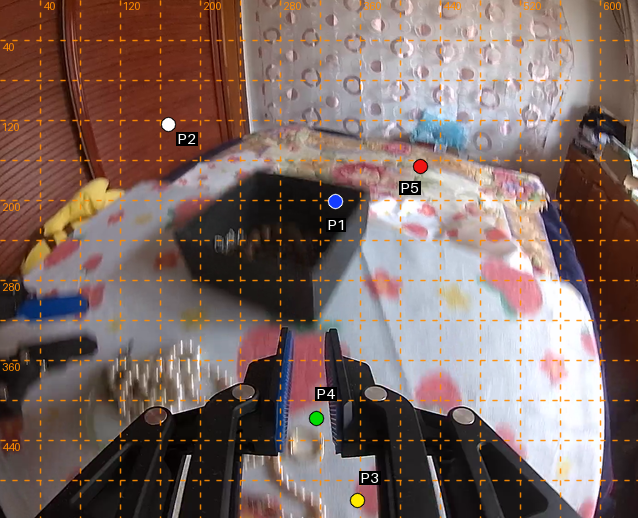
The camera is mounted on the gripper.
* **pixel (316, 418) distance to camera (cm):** 16
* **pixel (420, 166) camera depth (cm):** 112
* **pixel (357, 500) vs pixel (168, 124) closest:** pixel (357, 500)
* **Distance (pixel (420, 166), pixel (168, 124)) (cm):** 106
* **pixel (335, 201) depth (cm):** 27
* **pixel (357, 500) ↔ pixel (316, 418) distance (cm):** 6
